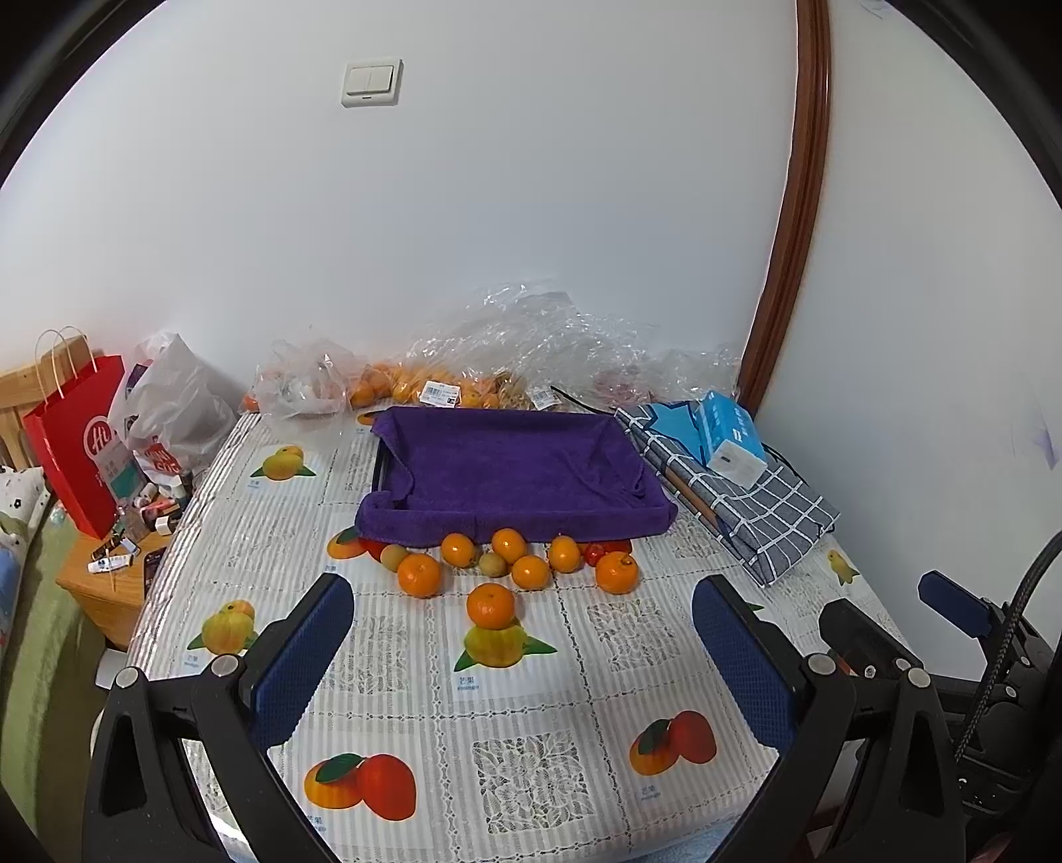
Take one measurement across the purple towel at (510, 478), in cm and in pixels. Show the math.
Physical span: about 33.5 cm
Edge pixels: (380, 476), (658, 482)
Apparent span = sqrt((658 - 380)^2 + (482 - 476)^2) = 278 px
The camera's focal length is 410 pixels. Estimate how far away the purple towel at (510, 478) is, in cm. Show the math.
Depth = focal length * physical span / apparent span = 410 * 33.5 / 278 = 49.4 cm
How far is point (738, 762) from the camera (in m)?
0.235
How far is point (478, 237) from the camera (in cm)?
57.3
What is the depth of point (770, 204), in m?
0.578
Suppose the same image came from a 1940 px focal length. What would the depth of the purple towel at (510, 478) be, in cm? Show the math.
Depth = focal length * physical span / apparent span = 1940 * 33.5 / 278 = 233.8 cm
